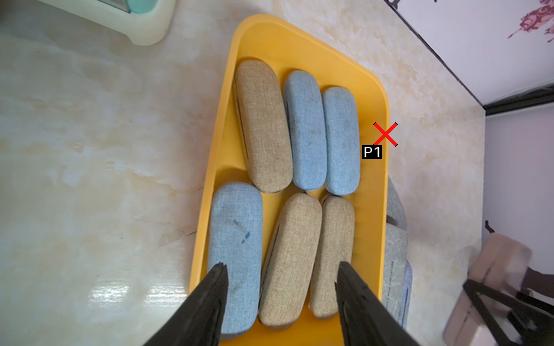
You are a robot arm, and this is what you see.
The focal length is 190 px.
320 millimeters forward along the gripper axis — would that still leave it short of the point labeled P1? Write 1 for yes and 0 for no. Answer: 0
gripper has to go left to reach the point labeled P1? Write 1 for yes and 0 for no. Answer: 0
